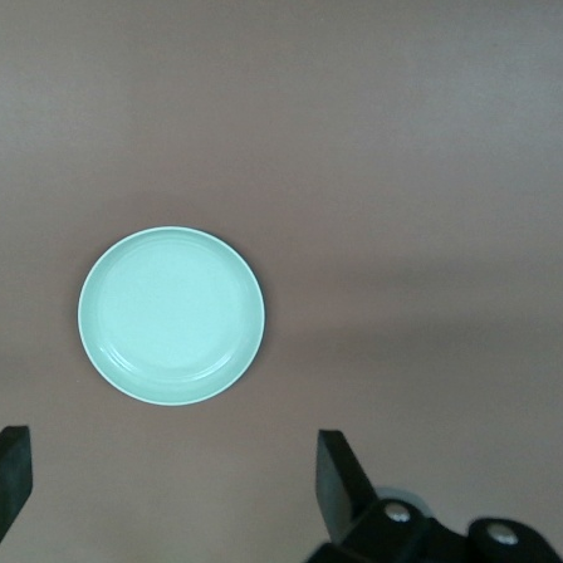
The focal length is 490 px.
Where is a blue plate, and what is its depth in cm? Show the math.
Pixel: (172, 318)
Opposite edges: (90, 275), (253, 356)
Size in pixels = sqrt((253 - 90)**2 + (356 - 275)**2) = 182 px
Actual size ~ 19.6 cm
Distance = focal length * actual size / size in pixels = 490 * 19.6 / 182 = 52.8 cm
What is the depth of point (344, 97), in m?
0.501
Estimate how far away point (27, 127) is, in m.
0.504
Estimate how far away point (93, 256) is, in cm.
53.0
